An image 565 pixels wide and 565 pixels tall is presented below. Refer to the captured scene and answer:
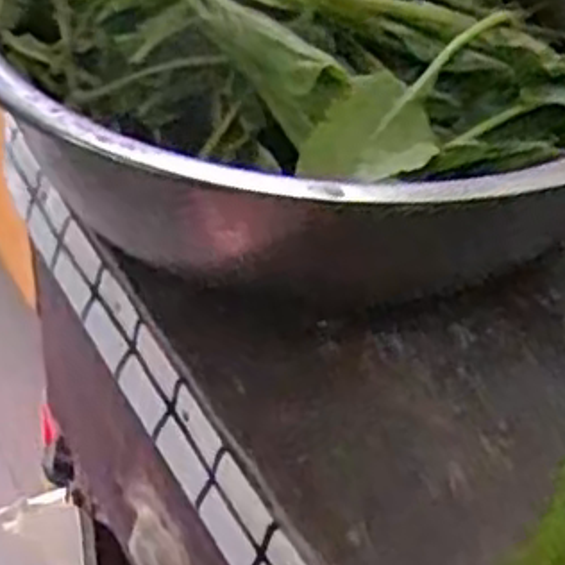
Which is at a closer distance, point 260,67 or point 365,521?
point 365,521

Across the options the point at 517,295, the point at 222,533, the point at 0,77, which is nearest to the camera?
the point at 0,77

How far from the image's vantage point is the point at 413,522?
42.5 centimetres

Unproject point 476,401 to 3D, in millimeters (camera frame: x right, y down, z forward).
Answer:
(85, 52, 480)

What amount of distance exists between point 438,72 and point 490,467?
0.176 m

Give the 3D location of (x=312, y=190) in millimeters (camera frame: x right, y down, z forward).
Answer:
(11, -33, 389)

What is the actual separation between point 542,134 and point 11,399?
1308 millimetres

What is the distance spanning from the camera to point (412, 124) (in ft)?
1.566

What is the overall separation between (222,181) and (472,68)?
154mm

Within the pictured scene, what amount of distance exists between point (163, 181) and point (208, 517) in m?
0.148

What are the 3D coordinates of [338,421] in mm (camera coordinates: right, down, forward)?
(24, 58, 466)

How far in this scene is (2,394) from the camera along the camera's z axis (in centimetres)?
167.4

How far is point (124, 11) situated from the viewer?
525mm

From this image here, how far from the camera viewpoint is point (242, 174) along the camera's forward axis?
39.5 centimetres

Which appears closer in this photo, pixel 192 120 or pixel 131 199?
pixel 131 199

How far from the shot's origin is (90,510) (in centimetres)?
83.9

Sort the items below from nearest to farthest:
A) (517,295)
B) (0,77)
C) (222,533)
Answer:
(0,77), (222,533), (517,295)

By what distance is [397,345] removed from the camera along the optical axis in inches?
19.71

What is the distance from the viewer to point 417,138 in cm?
47.7

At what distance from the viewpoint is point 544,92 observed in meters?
0.489

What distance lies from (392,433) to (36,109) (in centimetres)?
19.4

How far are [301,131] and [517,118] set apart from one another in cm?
10.9
